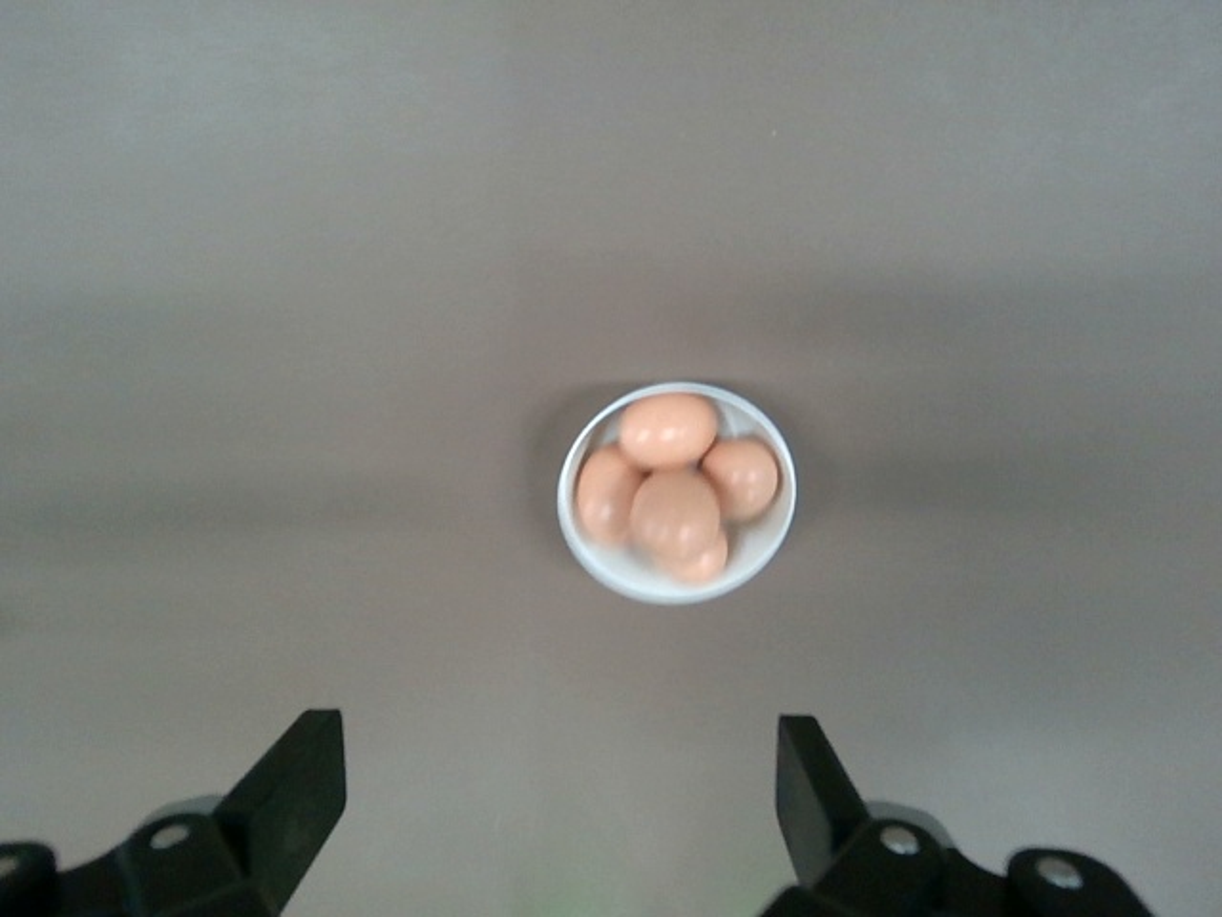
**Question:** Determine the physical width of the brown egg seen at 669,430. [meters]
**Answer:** 0.049m

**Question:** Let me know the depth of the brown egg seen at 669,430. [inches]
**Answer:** 14.1in

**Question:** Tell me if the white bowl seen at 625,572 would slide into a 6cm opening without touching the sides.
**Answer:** no

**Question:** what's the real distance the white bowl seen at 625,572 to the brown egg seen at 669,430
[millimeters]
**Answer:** 84mm

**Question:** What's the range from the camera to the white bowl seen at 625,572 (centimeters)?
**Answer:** 39.3cm

